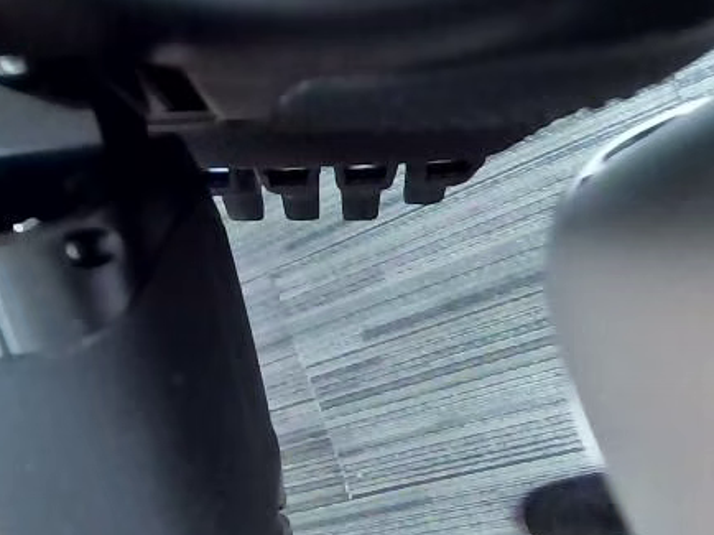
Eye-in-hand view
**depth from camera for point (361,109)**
5.7 centimetres

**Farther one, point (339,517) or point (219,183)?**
point (339,517)

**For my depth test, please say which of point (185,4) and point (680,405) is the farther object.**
point (680,405)

